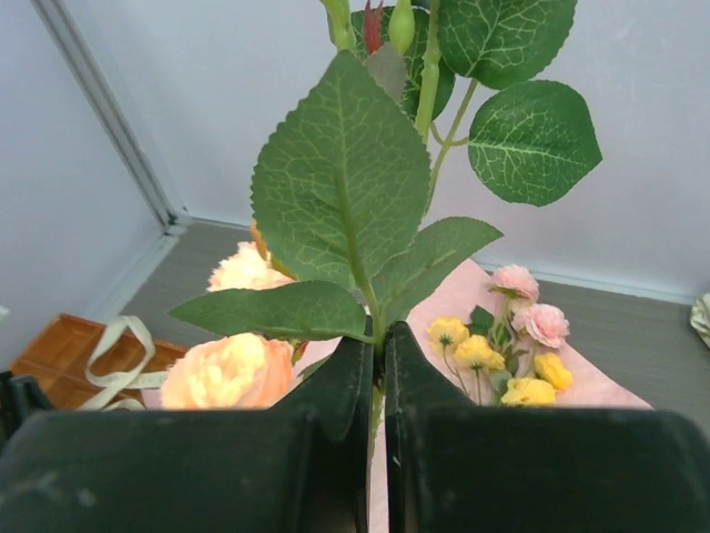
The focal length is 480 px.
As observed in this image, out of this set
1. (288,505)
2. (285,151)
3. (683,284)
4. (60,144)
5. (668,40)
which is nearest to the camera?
(288,505)

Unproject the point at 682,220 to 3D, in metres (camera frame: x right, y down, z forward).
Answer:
(0.446, -0.063, 0.619)

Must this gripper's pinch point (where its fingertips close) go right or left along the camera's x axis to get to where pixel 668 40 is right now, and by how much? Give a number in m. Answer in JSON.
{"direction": "right", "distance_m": 0.325}

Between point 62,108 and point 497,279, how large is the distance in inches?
28.19

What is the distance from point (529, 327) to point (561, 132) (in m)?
0.560

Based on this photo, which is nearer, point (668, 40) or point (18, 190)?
point (668, 40)

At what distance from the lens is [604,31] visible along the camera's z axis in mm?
502

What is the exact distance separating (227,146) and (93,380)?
415mm

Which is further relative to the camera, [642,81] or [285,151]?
[642,81]

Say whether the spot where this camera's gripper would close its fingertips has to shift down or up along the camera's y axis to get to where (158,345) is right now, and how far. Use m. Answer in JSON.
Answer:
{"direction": "down", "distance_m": 0.096}

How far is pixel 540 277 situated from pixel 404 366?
2.372 feet

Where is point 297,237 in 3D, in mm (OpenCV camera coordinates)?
(-12, -6, 106)

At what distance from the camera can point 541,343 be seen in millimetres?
664

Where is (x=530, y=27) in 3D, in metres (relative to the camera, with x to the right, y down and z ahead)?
(0.044, -0.059, 0.116)

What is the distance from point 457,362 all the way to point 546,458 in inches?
25.41

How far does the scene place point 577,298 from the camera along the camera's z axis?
2.374 ft

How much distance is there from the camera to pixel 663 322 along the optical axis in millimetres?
671

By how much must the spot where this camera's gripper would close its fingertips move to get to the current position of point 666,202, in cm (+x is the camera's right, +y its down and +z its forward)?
(40.8, -10.5, 46.1)

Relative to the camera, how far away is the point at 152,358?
27.87 inches

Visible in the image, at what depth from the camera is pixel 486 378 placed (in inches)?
24.92

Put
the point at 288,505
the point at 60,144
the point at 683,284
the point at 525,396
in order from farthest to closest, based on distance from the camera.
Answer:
the point at 60,144 > the point at 683,284 > the point at 525,396 > the point at 288,505

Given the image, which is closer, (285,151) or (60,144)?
(285,151)

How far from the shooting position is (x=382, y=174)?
3.94 inches

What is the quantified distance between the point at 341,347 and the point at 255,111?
0.699 meters

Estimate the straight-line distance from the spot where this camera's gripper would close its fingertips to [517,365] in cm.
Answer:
56.3

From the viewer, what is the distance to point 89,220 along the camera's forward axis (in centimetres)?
85.4

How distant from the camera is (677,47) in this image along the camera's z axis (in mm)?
486
